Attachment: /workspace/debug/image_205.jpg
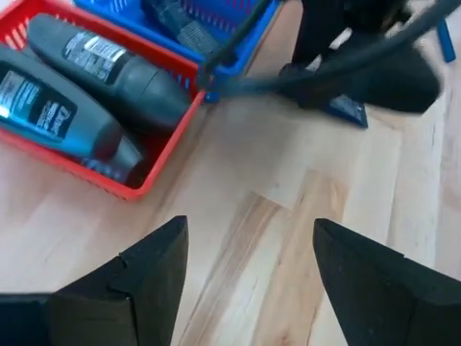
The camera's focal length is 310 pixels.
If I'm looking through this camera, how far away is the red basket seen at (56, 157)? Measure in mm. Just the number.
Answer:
184
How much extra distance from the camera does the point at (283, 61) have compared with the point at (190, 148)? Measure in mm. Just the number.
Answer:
72
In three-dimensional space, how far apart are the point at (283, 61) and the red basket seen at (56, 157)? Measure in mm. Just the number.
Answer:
250
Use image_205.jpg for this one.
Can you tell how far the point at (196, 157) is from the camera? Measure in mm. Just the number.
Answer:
264
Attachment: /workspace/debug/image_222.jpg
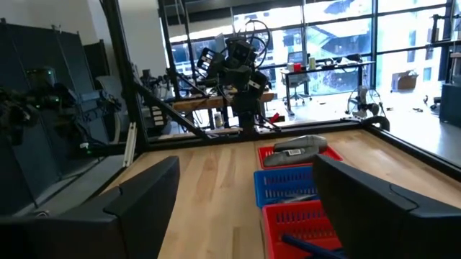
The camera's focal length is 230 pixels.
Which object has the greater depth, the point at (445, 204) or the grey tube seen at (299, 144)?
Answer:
grey tube seen at (299, 144)
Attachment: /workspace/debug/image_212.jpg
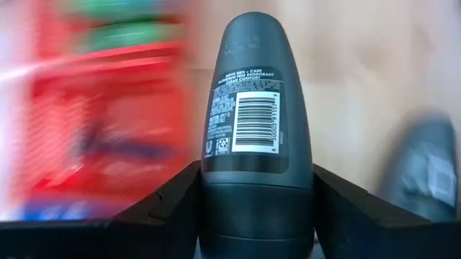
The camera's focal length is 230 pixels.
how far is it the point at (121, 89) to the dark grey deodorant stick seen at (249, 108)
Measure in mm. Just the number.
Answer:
183
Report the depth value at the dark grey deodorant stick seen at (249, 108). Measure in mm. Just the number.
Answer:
83
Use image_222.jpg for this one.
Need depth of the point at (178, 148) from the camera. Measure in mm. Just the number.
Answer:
786
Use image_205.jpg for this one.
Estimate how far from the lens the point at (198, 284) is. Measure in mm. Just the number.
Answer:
221
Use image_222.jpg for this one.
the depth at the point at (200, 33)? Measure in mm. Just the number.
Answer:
4187
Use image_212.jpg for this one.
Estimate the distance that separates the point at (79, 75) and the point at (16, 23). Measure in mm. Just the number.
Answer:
150
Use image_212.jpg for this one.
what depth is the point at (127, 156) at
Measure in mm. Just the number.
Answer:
226
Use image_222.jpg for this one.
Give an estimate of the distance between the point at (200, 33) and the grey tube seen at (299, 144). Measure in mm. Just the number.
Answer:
4136
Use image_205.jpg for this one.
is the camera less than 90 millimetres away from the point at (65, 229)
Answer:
no
